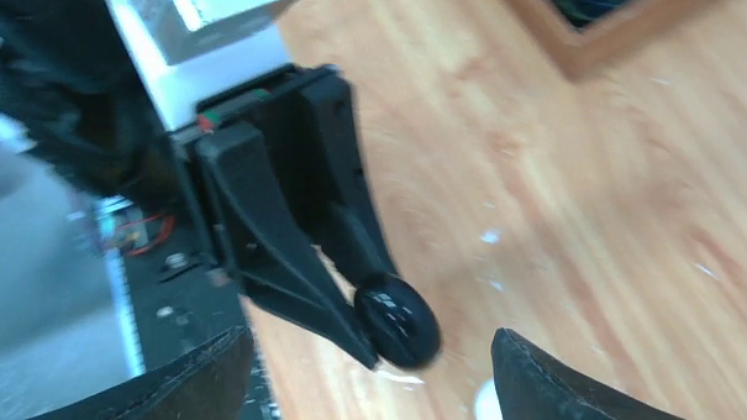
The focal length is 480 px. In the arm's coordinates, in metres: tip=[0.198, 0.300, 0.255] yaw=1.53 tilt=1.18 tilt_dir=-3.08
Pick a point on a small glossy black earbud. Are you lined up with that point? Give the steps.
Small glossy black earbud: pixel (399, 321)
Where the gripper would land, going straight down: (410, 364)
Offset right in the picture: about -0.003 m
Offset up in the picture: about 0.017 m
Picture right, in the arm's axes = (cos(yaw), sin(yaw)) = (cos(1.53), sin(1.53)) = (0.041, 0.999)
Picture up, in the arm's axes = (-sin(yaw), cos(yaw)) = (-0.999, 0.041)
Move = offset right * picture right + offset up * picture up = -0.003 * (0.041, 0.999) + 0.017 * (-0.999, 0.041) = (-0.017, -0.002) m
Goal = tip + move = (0.198, 0.300) + (-0.017, -0.002) = (0.181, 0.298) m
Distance to move = sqrt((-0.017)^2 + (-0.002)^2) = 0.017 m
Lined up (within 0.02 m)? 0.017 < 0.02, so yes
